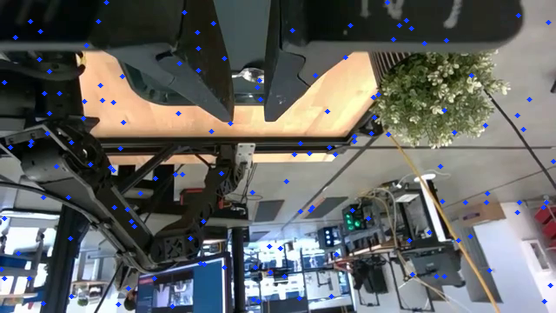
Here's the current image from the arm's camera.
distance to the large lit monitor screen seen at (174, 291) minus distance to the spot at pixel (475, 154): -7.9 feet
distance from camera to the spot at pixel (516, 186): 16.7 feet
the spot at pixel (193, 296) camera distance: 3.7 feet
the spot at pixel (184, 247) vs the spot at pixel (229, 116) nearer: the spot at pixel (229, 116)
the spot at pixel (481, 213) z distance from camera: 18.9 feet
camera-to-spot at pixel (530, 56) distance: 6.7 feet
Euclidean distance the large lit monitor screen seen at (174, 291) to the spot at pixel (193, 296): 0.5 feet
